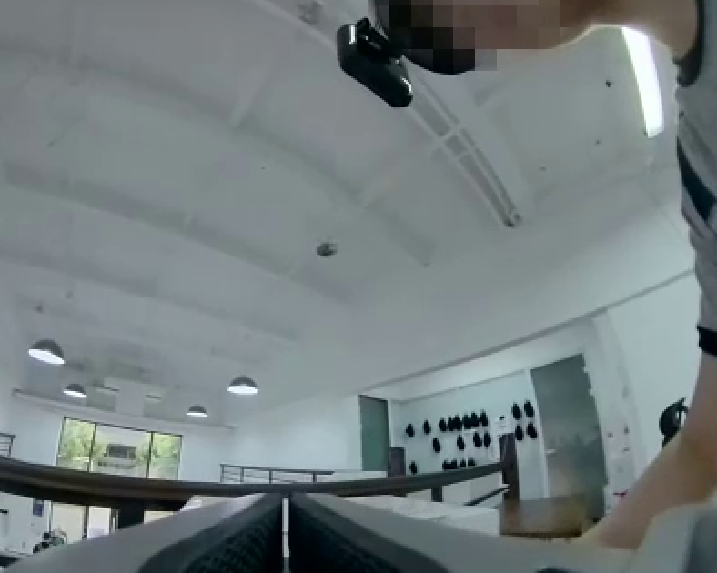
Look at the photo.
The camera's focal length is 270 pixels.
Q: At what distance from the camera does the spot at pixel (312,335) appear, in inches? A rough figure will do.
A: 203 inches
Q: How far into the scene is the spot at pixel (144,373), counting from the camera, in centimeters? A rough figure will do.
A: 482 centimeters
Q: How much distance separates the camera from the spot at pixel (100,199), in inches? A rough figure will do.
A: 95 inches
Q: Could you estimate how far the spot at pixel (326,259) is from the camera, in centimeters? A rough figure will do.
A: 403 centimeters
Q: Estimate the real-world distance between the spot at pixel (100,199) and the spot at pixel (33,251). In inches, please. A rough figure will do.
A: 69 inches
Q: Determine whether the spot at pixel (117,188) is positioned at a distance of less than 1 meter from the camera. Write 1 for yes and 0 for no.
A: 0
